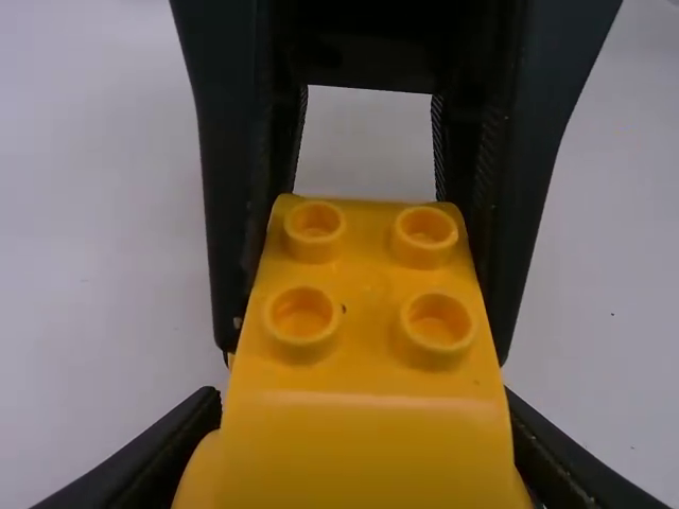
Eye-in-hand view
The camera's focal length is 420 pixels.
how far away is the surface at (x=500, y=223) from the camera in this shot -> 6.1 cm
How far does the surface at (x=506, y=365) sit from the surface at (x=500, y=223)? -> 7.0 cm
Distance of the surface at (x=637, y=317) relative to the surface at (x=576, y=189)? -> 6.6 cm
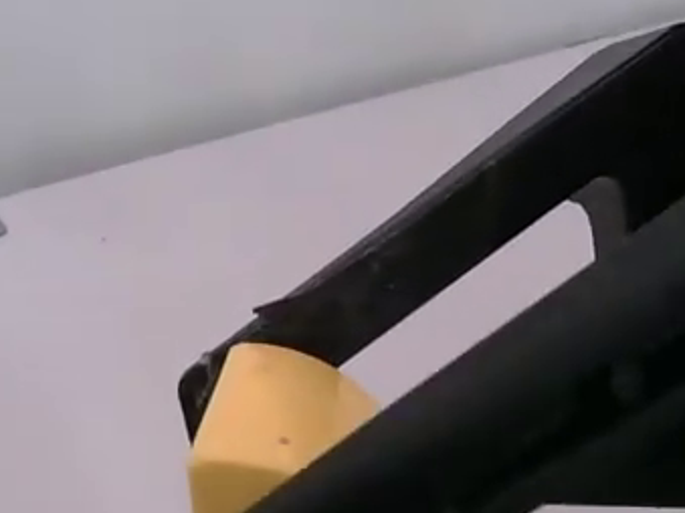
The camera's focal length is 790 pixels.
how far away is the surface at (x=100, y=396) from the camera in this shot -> 29.9 cm
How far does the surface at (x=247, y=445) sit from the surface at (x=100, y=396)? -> 25.0 cm
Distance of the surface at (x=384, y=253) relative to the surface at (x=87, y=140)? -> 39.0 cm
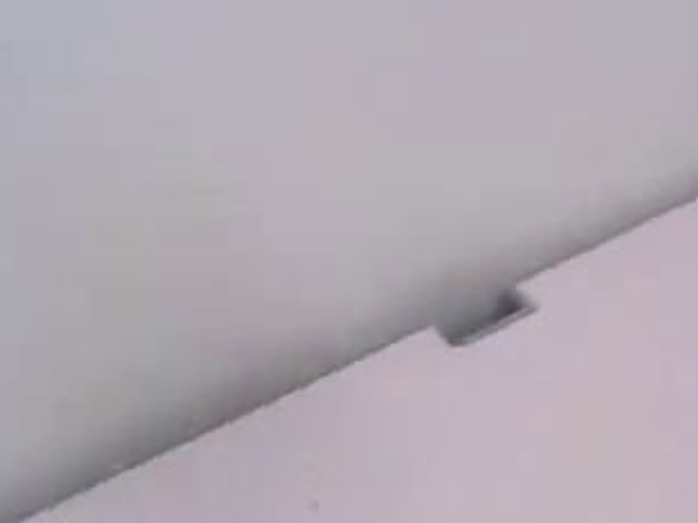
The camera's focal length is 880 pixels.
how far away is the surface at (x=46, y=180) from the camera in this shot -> 47.5 cm
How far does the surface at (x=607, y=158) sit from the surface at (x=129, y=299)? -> 33.6 cm
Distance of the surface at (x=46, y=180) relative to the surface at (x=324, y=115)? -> 15.3 cm
